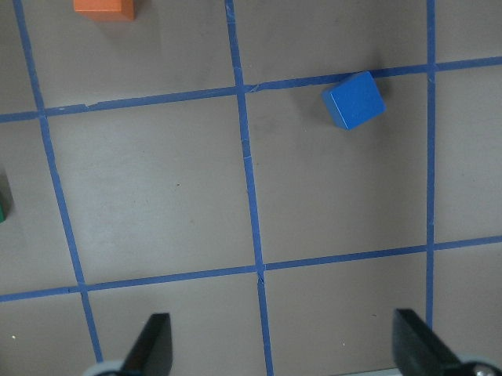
(1) The blue block — how far ahead of the fingertips along the approach axis, in cm?
Solution: About 26.0 cm.
(2) Tell me whether the blue block is above or below the gripper axis in the wrist view, and how far. (in cm)
Solution: About 12.9 cm up.
(3) left or right for the blue block
Solution: My answer: right.
